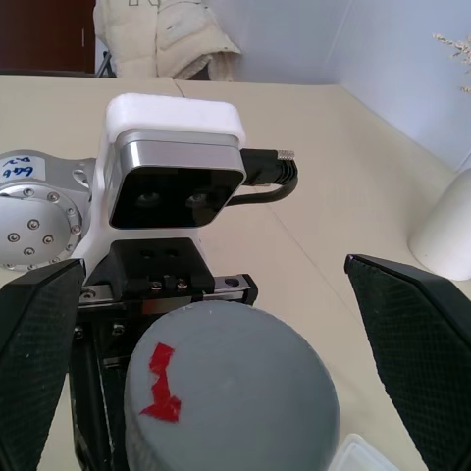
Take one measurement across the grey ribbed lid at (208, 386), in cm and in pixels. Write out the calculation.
Actual span ≈ 4.4 cm
Opposite edges: (125, 386), (334, 386)
Span in pixels = 334 − 125 = 209 px
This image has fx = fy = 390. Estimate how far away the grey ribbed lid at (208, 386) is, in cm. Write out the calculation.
Distance = focal length × actual span / span in pixels = 390 × 4.4 / 209 = 8.2 cm
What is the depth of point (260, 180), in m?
0.15
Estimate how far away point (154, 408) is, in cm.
7.3
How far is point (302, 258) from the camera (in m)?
0.41
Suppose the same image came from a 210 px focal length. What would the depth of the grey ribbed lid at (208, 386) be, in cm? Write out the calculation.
Distance = focal length × actual span / span in pixels = 210 × 4.4 / 209 = 4.4 cm
